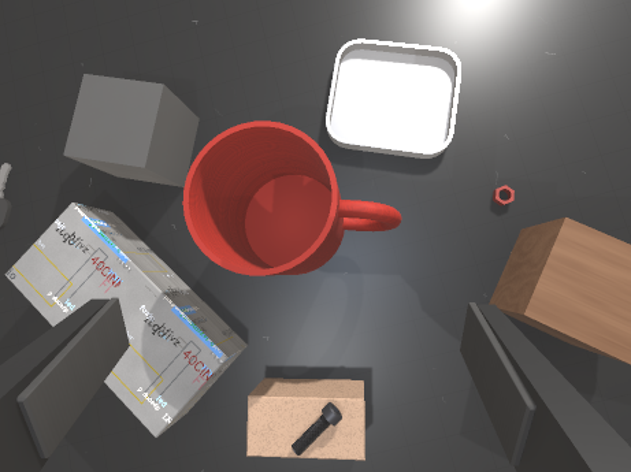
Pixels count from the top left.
- In this picture, how far from the camera is the tray near [393, 97] in millimeters? A rough figure will do. Say it as you would aloud.
- two hundred ninety-nine millimetres
- Looking at this photo, what's the depth of the cube near [132, 130] in millimeters? A rough figure will do. Say it as you would aloud.
- two hundred sixty millimetres
- how far away is the nut near [507, 190] from the box near [297, 411]
I need it in millimeters. A rough figure will do. Say it as you would aloud.
- two hundred thirteen millimetres
- Find the distance between the box near [297, 411] and the camera. I need it in millimeters. A rough figure will do. Say it as you would aloud.
- two hundred forty-five millimetres
- Compute the depth of the block near [582, 287] in camera coordinates. I need it in millimeters. A rough figure will do. Say it as you would aloud.
- two hundred fifteen millimetres
